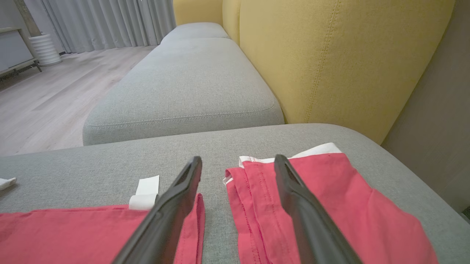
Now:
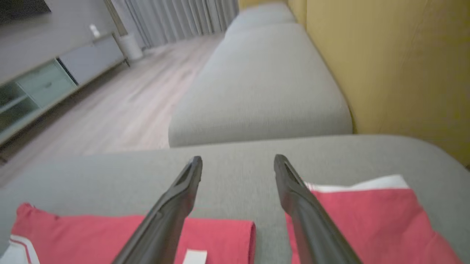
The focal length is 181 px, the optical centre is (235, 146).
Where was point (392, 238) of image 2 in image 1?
[337, 198]
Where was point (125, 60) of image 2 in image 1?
[35, 63]
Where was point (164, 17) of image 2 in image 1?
[90, 21]
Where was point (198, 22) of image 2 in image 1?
[131, 33]
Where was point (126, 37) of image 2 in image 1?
[39, 37]
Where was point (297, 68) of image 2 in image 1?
[233, 71]
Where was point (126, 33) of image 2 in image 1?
[39, 33]
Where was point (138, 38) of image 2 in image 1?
[55, 42]
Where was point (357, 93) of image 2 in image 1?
[286, 91]
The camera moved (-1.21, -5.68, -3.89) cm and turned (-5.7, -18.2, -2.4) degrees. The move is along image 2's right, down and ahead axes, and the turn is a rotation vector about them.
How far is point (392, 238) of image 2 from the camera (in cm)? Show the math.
Match in image 1: (337, 198)
Lens distortion: too large to triangulate
Depth ≈ 18.6 cm
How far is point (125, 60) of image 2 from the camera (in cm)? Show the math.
Match in image 1: (35, 63)
Lens distortion: too large to triangulate
Depth ≈ 264.6 cm
